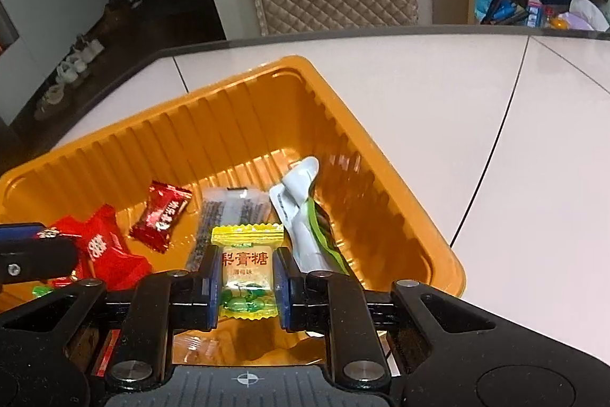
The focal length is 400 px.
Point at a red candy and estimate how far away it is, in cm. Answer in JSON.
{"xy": [167, 200], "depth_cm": 29.6}
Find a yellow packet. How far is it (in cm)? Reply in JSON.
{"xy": [246, 245], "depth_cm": 13.5}
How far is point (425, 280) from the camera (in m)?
0.164
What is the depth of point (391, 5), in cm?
91.1
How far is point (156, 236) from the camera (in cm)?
27.8
